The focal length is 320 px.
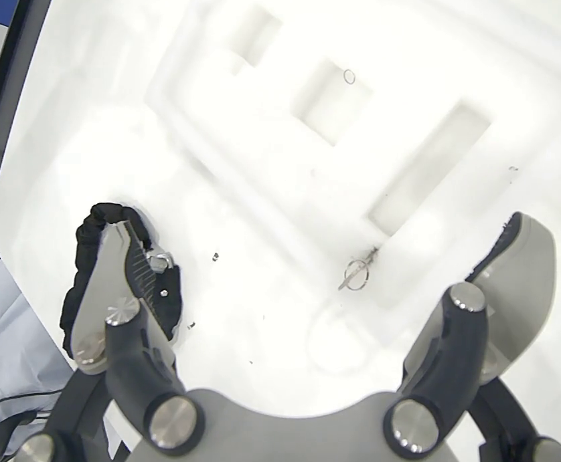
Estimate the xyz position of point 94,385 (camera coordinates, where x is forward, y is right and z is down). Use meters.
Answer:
(0.086, -0.048, 0.039)

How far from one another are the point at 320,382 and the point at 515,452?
0.228m

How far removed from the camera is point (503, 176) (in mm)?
175

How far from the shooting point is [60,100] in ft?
1.470

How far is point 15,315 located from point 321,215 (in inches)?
29.71

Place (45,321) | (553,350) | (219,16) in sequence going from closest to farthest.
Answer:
1. (553,350)
2. (219,16)
3. (45,321)

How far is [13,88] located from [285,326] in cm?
123.0

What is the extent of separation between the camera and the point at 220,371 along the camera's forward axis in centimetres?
33.9

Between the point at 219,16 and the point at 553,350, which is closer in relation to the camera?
the point at 553,350

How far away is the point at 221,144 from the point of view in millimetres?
271

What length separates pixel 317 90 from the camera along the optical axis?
0.233 metres

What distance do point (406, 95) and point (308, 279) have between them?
166 millimetres

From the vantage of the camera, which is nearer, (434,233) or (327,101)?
(434,233)

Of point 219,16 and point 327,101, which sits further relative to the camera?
point 219,16

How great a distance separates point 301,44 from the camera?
235mm

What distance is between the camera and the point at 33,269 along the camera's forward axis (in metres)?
0.511

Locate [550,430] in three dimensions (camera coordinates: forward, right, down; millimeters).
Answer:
(197, 180, 136)

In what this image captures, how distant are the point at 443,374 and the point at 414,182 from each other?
0.160 m

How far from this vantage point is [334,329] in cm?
27.3

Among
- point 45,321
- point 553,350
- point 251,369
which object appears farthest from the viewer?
point 45,321

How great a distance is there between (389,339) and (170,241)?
0.246m

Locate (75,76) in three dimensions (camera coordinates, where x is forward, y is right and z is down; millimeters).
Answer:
(427, -280, -210)

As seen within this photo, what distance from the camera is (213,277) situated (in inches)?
13.16
